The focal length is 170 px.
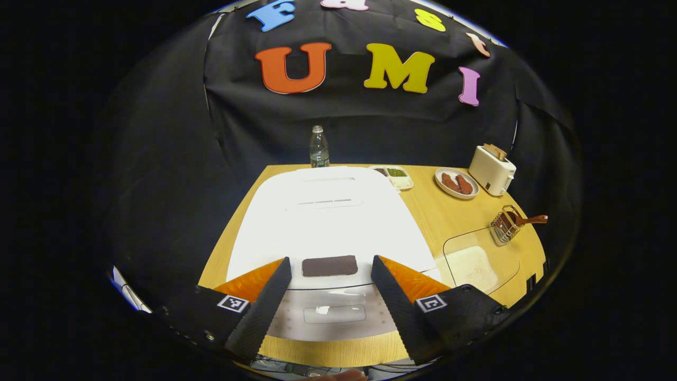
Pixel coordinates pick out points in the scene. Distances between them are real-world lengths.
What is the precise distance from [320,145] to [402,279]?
490mm

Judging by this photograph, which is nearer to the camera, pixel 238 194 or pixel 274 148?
pixel 274 148

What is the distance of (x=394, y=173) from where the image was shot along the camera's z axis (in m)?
0.65

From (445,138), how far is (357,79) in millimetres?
639

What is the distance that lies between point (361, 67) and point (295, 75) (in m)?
0.29

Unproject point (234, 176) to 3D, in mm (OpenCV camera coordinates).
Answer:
(-590, -108, 826)

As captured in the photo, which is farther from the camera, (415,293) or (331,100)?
(331,100)

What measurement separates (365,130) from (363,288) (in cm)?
79.0

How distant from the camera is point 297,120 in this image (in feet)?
2.31

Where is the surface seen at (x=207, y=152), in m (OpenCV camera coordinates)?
(-0.635, -0.227, 0.618)

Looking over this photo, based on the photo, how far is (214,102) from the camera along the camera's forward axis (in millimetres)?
532

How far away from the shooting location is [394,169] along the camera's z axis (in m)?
0.68

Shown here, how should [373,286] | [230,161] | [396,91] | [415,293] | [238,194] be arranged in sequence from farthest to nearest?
[238,194] → [230,161] → [396,91] → [373,286] → [415,293]

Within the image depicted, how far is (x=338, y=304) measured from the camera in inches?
4.93

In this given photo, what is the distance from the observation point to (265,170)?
2.479 ft

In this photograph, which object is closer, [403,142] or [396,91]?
[396,91]

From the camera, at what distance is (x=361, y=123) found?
2.446ft

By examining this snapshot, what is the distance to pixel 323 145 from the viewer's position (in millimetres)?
522

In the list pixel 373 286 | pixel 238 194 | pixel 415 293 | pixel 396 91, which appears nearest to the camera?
pixel 415 293

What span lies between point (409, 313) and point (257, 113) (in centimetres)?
87.3

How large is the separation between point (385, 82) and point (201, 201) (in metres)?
1.10

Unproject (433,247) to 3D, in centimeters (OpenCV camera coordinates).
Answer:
(23.8, 15.5, 35.1)

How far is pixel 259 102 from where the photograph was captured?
609 mm
